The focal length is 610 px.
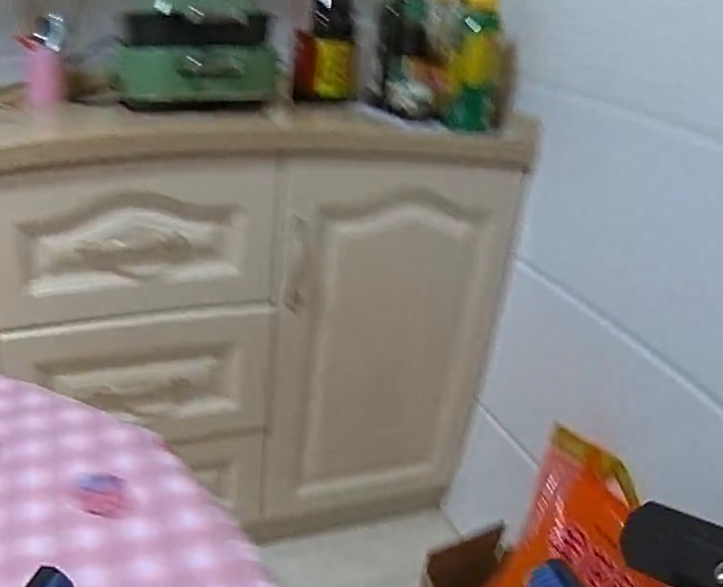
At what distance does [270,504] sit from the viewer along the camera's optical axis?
41.43 inches

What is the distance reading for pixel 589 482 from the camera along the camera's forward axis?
32.25 inches

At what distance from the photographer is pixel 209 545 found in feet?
0.795

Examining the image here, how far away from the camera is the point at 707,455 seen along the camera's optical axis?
675mm

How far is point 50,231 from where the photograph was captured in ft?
2.319

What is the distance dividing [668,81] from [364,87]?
1.898 feet

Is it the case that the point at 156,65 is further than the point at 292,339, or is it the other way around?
the point at 292,339

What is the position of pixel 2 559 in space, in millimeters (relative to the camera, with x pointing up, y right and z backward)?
(-110, -154, -212)

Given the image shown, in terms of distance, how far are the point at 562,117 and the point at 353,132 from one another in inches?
12.95

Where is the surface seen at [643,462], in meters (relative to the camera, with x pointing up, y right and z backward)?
(-0.219, 0.401, -0.774)

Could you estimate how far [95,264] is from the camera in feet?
2.460

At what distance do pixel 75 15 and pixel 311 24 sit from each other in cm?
48.5

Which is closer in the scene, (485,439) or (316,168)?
(316,168)

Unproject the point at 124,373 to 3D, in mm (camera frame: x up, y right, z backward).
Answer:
(-108, -337, -828)

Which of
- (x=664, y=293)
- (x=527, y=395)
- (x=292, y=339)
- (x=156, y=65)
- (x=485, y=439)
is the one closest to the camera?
(x=664, y=293)

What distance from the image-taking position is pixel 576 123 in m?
0.869

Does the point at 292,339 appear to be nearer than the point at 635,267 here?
No

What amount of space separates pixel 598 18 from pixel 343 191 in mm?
466

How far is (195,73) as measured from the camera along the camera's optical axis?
0.813 metres

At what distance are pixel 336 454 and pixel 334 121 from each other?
1.859 ft

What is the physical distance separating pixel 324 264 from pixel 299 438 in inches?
12.32

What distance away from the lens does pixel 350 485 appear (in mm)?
1112

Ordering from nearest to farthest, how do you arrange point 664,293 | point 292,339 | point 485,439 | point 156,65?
point 664,293 → point 156,65 → point 292,339 → point 485,439
